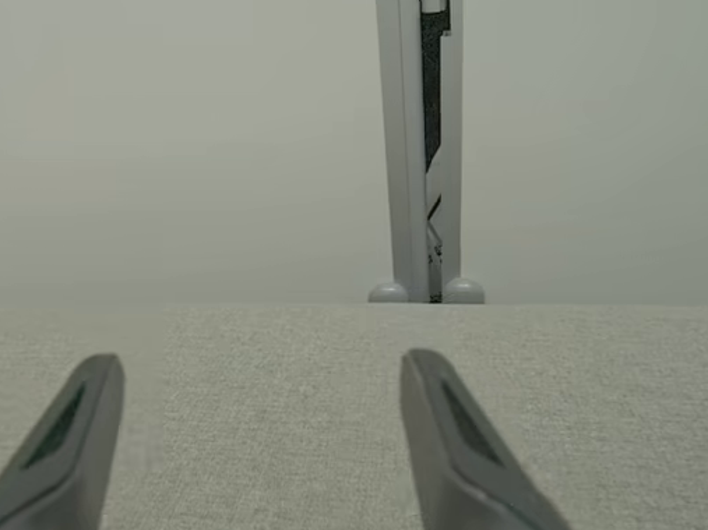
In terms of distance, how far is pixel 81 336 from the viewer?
380 millimetres

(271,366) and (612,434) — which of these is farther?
(271,366)

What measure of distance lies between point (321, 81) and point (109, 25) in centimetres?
20.1

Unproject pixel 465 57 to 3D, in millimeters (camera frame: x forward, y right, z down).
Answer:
(609, 91, -173)

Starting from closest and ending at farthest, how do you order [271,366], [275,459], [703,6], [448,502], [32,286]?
[448,502]
[275,459]
[271,366]
[703,6]
[32,286]

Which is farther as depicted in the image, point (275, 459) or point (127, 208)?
point (127, 208)

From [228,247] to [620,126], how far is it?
1.210ft

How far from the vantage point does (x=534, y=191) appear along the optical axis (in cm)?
65.0

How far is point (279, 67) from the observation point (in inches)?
24.28

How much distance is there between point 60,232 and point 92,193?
0.215ft

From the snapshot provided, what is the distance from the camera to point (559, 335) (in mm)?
357

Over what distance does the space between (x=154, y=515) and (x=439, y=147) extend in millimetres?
481

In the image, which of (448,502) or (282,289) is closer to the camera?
(448,502)

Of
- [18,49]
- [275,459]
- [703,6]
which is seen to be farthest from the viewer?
[18,49]

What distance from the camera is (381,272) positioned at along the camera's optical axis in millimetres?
691

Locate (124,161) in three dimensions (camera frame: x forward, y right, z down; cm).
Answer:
(66.7, -22.8, -10.4)

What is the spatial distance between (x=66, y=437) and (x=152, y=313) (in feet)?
1.136

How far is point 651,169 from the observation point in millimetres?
627

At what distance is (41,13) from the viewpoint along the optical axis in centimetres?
61.6

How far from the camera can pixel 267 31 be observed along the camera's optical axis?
1.989ft

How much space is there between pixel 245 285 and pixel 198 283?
0.166 feet

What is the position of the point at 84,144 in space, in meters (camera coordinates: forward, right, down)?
(0.666, -0.269, -0.122)

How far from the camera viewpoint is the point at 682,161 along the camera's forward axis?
62.0 cm
